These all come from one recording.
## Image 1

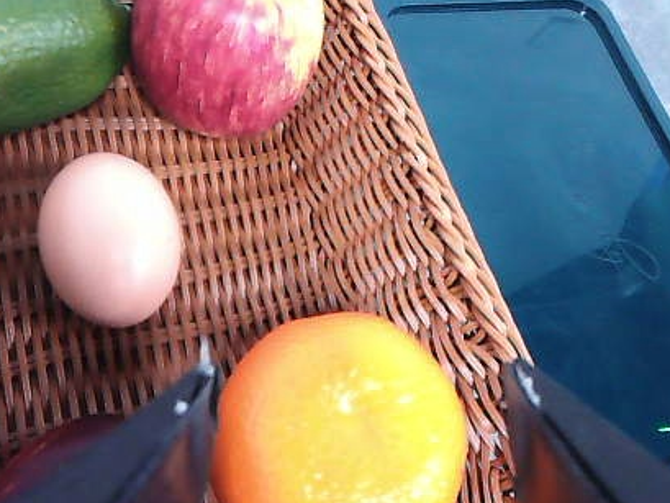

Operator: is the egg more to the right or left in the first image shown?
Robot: Left.
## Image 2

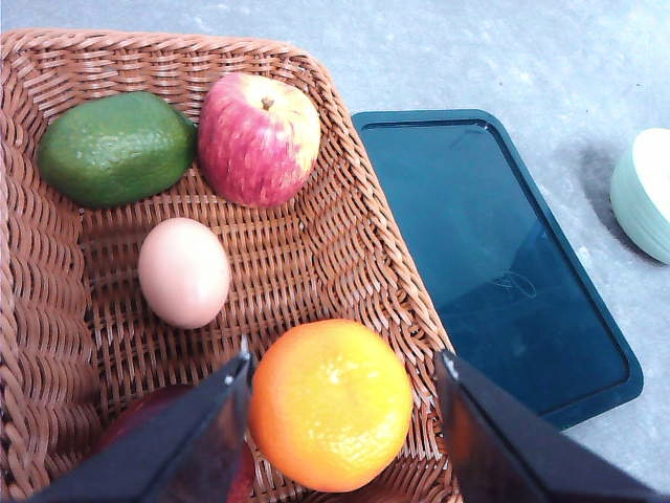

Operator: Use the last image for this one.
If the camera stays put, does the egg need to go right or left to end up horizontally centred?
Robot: Right.
